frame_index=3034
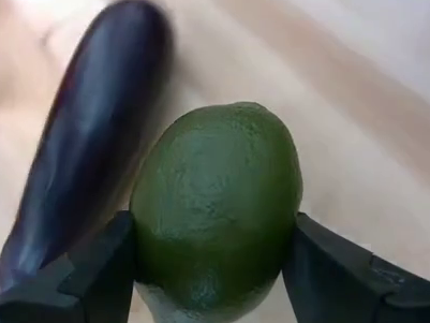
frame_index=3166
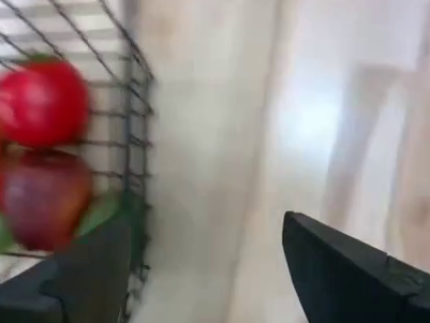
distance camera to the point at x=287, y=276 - 274 millimeters
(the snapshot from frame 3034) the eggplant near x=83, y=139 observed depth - 135 millimeters
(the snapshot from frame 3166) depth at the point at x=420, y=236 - 265 millimeters
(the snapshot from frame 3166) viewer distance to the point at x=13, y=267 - 296 millimeters
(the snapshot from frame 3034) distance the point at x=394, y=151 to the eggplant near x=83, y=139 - 133 millimeters
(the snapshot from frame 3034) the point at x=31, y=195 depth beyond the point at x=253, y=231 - 45 millimeters
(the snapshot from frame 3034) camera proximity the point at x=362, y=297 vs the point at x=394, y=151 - the point at x=362, y=297
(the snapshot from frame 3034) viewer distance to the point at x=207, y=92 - 175 millimeters
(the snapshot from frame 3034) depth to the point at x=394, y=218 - 152 millimeters
